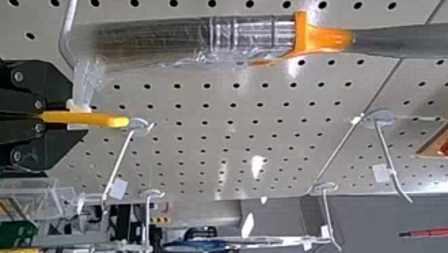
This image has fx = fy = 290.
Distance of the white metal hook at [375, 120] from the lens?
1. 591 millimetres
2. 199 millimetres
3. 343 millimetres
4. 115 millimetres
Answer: 3.
